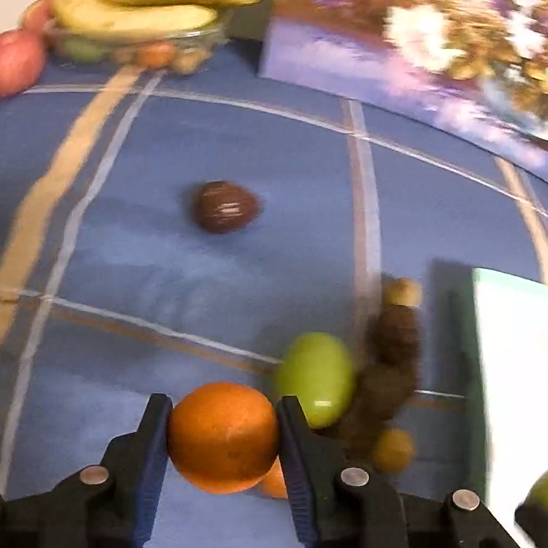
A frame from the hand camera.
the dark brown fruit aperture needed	1.8 inches
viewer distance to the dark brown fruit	8.9 inches
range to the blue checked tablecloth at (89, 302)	8.5 inches
